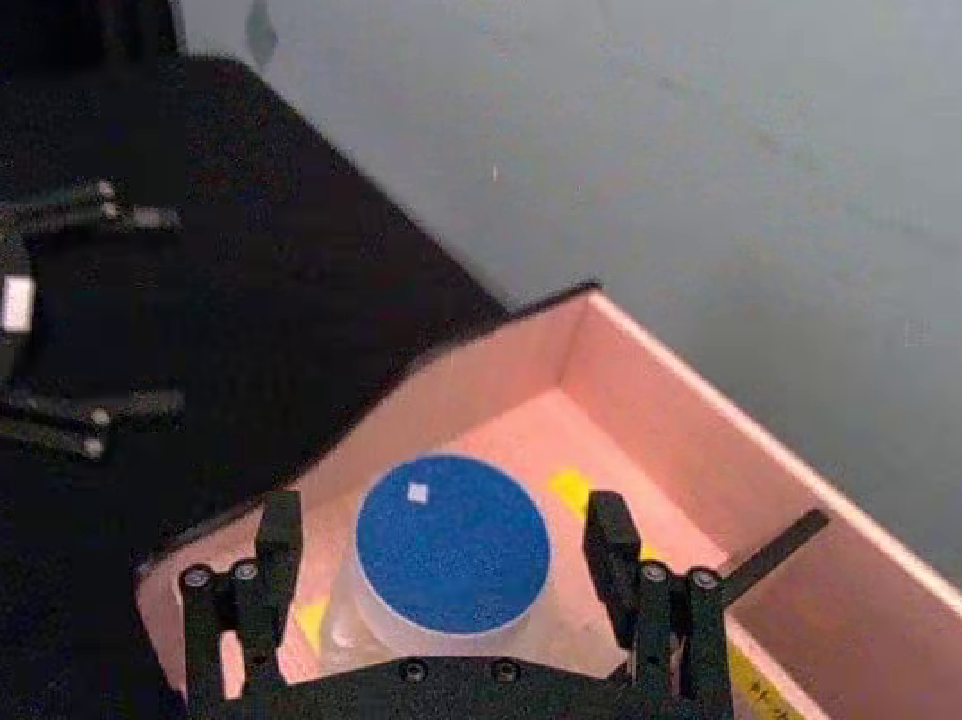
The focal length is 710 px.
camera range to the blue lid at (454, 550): 19 centimeters
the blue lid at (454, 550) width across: 5 centimeters
